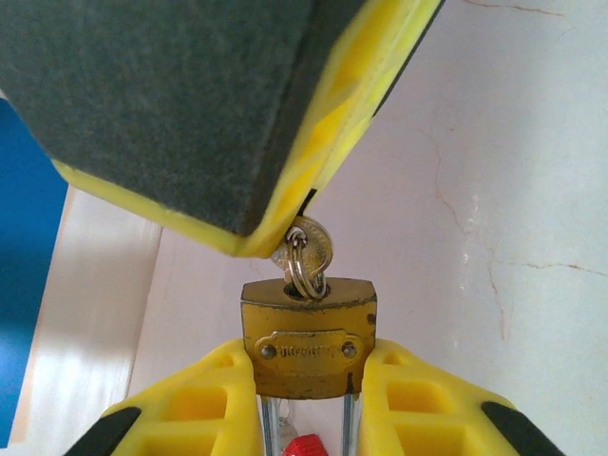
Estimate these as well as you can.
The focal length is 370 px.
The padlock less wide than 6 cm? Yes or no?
yes
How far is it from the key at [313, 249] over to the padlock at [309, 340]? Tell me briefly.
The key and the padlock are 2.0 cm apart.
